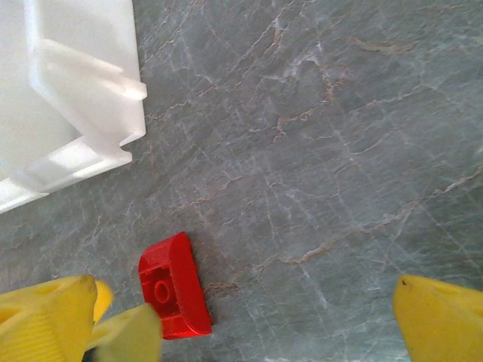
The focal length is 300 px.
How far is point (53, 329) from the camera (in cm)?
7.4
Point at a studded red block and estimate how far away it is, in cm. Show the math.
Position in the image: (167, 269)
Endpoints: (159, 242), (185, 337)
Size in pixels = √((185 − 159)² + (337 − 242)²) = 98 px
Actual size ≈ 5.8 cm
Distance = focal length × actual size ÷ size in pixels = 300 × 5.8 ÷ 98 = 17.8 cm
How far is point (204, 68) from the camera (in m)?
0.194
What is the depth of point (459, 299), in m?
0.073
